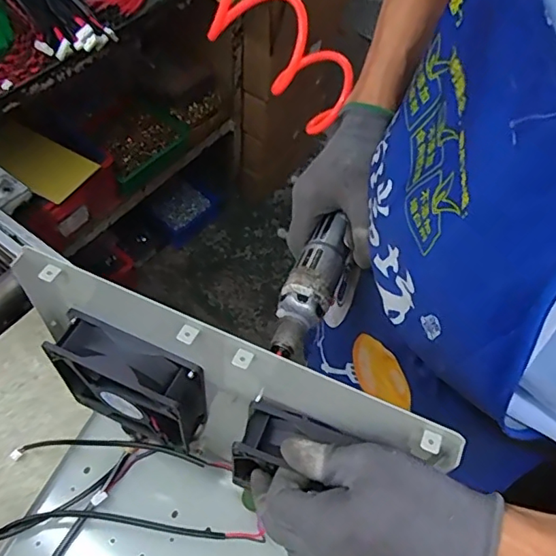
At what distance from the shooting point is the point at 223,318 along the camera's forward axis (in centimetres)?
156.3

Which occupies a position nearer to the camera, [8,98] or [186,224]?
[8,98]

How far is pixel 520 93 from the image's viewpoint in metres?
0.22

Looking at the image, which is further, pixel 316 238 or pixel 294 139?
pixel 294 139

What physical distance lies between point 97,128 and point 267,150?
57.4 centimetres

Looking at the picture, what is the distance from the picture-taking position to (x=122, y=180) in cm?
127.2

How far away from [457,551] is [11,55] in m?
1.02

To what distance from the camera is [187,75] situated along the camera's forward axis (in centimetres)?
144.0

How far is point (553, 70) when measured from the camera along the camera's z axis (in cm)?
20.0

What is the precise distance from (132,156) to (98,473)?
3.032 ft

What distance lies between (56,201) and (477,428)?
96.3 cm

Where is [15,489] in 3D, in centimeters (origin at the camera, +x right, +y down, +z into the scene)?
(-28.8, 23.3, 55.9)

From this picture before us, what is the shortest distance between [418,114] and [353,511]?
0.24 m

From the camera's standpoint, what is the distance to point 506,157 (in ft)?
0.75

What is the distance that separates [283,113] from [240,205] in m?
0.31

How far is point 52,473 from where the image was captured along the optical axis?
0.55 m

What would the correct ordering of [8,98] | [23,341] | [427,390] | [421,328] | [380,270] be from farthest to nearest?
[8,98], [23,341], [427,390], [380,270], [421,328]

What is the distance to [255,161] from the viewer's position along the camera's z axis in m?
1.72

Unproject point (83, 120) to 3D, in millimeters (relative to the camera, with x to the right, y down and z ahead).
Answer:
(-473, -378, 1315)

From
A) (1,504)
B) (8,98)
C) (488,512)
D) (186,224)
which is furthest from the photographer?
(186,224)

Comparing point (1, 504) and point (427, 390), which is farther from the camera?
point (1, 504)

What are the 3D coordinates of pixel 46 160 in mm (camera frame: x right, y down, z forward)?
(-506, -253, 1175)

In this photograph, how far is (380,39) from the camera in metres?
0.47
